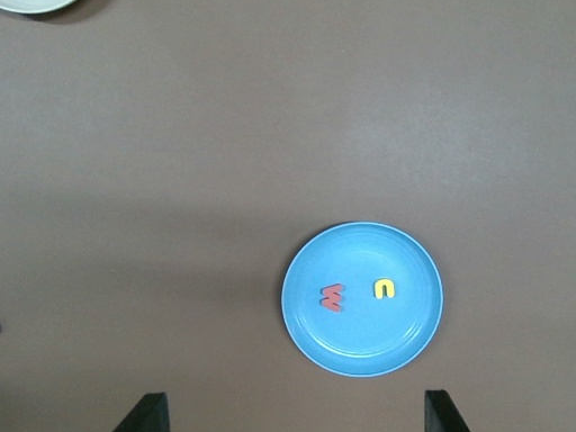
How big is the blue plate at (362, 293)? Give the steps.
Real size ≈ 19.7 cm
Opposite edges: (290, 334), (433, 263)
Size in the image = √((433 − 290)² + (334 − 263)²) = 160 px
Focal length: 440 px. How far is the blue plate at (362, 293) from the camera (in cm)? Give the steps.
Distance from the camera = focal length × real size / size in the image = 440 × 19.7 / 160 = 54.2 cm
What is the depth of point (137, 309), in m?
0.562
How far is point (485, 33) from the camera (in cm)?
50.8
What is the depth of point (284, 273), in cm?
55.3
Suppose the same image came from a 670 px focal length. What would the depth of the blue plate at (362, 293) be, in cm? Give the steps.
Distance from the camera = focal length × real size / size in the image = 670 × 19.7 / 160 = 82.5 cm
